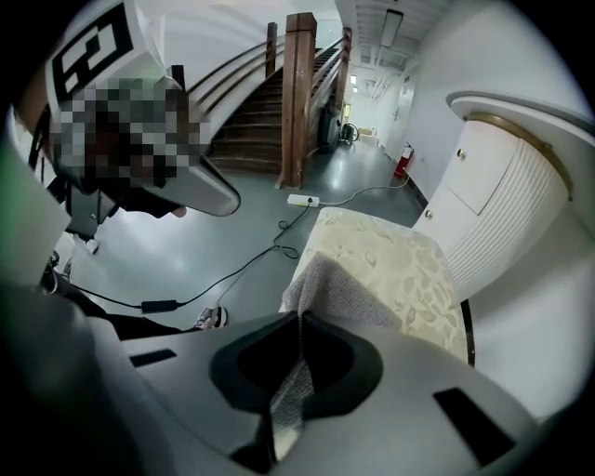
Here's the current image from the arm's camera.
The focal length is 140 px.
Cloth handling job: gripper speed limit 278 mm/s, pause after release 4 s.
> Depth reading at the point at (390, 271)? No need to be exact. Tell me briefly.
I'd say 152 millimetres.
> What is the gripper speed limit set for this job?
278 mm/s
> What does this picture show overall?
A gripper holds a grey cloth over a cream patterned surface in a hallway with a wooden staircase, a white cabinet and cables on the grey floor.
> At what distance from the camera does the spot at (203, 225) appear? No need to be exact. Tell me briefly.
I'd say 828 millimetres.
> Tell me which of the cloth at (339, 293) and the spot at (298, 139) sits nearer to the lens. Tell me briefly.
Looks like the cloth at (339, 293).
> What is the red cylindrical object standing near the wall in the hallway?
A fire extinguisher
